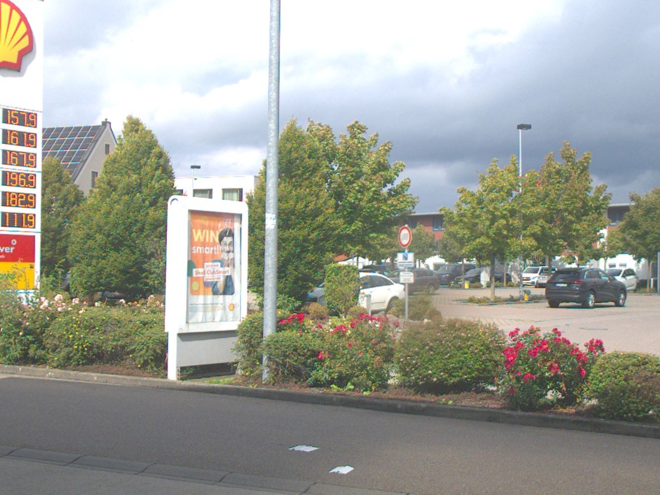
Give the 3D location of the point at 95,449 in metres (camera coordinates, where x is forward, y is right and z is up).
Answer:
(7.67, -2.12, -1.74)

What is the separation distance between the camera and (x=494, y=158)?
38.7 metres

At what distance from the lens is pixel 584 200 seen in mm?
42473

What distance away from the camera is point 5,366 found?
547 inches

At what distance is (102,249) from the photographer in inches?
1272

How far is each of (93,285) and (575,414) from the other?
26735 mm

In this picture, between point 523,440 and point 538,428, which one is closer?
point 523,440

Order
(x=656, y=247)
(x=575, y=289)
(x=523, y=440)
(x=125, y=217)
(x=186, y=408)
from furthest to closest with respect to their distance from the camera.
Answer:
(x=656, y=247) → (x=575, y=289) → (x=125, y=217) → (x=186, y=408) → (x=523, y=440)

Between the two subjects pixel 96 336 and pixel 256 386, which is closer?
pixel 256 386

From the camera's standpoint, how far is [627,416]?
28.8 ft

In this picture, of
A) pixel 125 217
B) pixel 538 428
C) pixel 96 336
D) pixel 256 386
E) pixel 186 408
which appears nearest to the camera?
pixel 538 428

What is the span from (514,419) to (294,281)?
18.4 metres

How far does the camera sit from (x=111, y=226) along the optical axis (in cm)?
3187

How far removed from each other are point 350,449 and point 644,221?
47.8 m

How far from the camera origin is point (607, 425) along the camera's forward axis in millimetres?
8668

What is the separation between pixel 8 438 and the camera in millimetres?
8298

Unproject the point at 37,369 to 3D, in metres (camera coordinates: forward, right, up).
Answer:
(13.33, -4.57, -1.81)

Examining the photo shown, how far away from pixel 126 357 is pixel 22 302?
8.85 ft

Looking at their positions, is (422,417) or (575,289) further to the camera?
(575,289)

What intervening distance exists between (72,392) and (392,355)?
4351 millimetres

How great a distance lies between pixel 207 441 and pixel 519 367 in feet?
11.6

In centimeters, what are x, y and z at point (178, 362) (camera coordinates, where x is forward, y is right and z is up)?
(1293, -230, -167)

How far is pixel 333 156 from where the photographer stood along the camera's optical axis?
3135 centimetres
